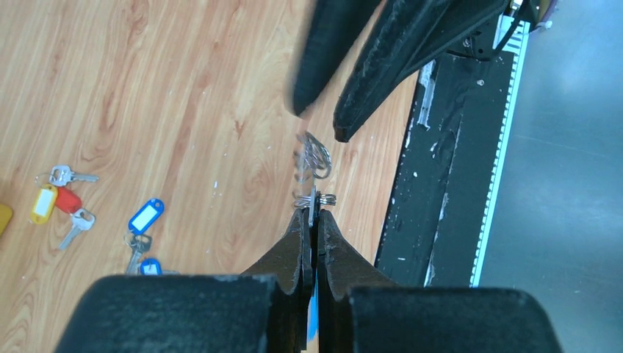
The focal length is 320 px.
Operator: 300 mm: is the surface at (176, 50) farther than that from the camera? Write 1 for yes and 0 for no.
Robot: 1
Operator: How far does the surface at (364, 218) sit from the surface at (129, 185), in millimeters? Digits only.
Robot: 288
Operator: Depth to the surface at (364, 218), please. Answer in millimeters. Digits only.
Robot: 394
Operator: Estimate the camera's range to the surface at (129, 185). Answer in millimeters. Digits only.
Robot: 380
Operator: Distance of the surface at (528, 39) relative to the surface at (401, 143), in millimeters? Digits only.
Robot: 228
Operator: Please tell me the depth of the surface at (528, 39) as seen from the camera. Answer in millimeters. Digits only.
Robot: 422
